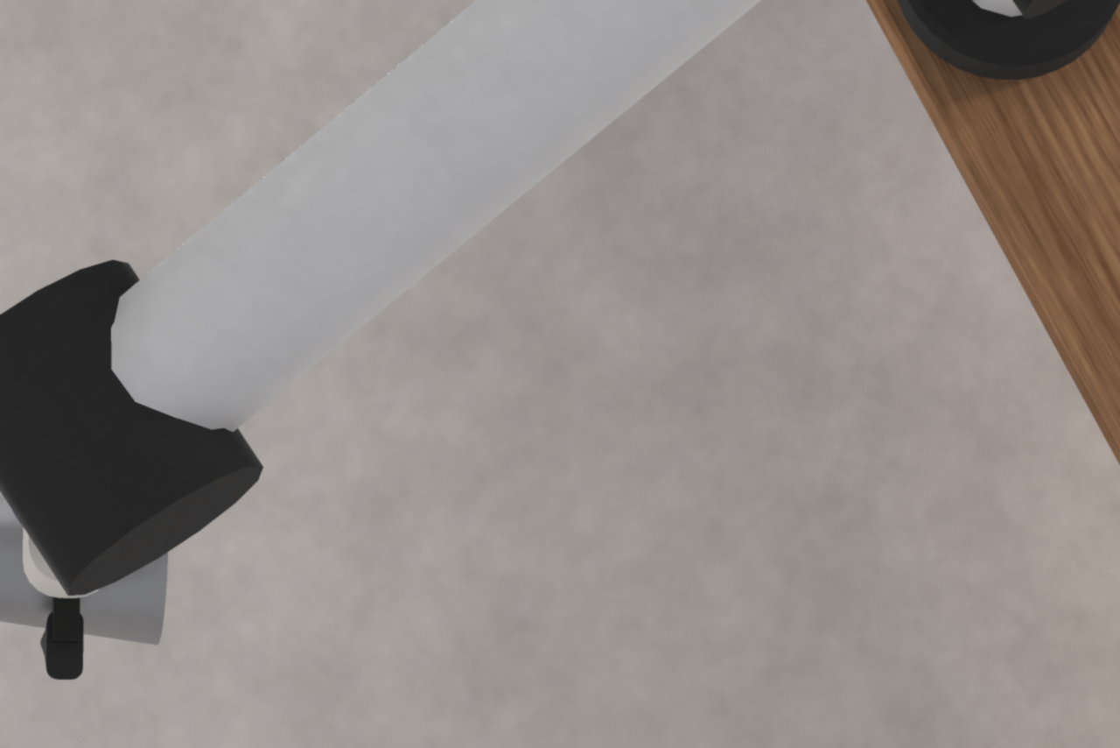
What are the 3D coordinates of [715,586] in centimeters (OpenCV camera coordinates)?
(10.3, 14.1, 242.6)

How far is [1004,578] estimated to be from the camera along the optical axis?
95.43 inches

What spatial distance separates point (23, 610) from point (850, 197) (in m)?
1.015

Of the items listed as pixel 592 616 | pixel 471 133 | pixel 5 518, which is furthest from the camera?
pixel 592 616

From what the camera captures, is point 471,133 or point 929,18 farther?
point 929,18

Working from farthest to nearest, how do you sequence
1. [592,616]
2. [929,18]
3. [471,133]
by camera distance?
[592,616] → [929,18] → [471,133]

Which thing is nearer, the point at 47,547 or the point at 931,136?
the point at 47,547

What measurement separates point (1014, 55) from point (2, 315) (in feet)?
1.951

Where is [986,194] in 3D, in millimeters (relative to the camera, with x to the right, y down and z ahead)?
(203, -86, 1735)

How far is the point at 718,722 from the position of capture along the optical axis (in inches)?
94.95

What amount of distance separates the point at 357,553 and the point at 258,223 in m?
1.156

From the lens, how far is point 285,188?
1.291 meters

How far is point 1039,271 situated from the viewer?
1.728 m

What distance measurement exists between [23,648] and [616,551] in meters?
0.400

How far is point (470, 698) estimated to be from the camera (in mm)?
2417

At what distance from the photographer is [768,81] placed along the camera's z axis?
2.481 m

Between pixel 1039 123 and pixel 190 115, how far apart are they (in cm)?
88.8

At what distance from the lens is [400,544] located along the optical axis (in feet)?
7.986

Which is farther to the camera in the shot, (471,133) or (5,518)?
(5,518)

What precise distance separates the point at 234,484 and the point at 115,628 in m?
0.273

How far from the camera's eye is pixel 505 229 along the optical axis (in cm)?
246.8

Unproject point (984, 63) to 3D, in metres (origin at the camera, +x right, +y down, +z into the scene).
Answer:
(0.200, -0.146, 1.715)

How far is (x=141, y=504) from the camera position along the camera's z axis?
128.9 cm
